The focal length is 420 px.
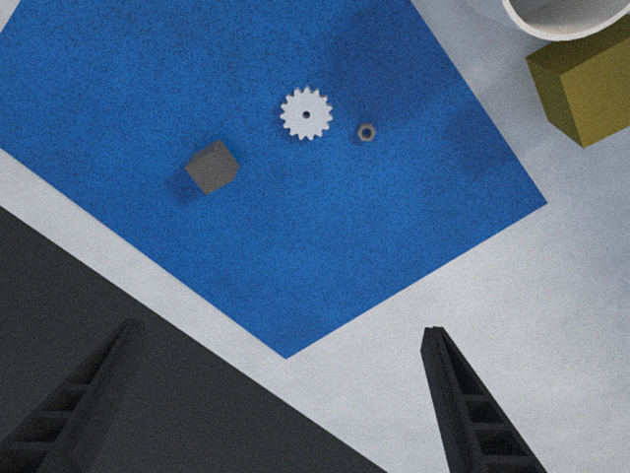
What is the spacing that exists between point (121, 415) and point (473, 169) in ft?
7.747

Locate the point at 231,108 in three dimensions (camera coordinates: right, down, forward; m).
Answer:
(-0.067, -0.103, 0.339)

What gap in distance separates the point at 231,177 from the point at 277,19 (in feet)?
0.401

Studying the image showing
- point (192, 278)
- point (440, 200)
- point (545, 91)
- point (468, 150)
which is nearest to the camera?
point (545, 91)

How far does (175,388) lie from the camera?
6.702 ft

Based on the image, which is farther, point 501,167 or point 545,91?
point 501,167

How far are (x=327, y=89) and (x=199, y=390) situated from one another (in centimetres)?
200.5

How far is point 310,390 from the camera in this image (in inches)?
21.23

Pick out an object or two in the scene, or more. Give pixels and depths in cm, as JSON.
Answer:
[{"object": "block", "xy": [586, 83], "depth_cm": 26.7}, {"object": "cube", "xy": [213, 167], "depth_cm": 33.7}, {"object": "nut", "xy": [370, 135], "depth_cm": 34.2}, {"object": "gear", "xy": [306, 104], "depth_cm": 32.7}]

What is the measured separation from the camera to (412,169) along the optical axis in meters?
0.363

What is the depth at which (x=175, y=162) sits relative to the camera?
0.366 metres

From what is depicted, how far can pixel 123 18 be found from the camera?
1.000 ft

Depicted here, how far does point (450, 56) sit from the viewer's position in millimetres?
314

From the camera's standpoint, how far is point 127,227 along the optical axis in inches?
15.98

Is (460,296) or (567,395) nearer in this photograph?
(460,296)

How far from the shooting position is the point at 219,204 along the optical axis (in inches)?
15.29

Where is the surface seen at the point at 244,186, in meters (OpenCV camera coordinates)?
(-0.063, -0.045, 0.377)

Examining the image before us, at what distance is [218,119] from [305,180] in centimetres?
8.9
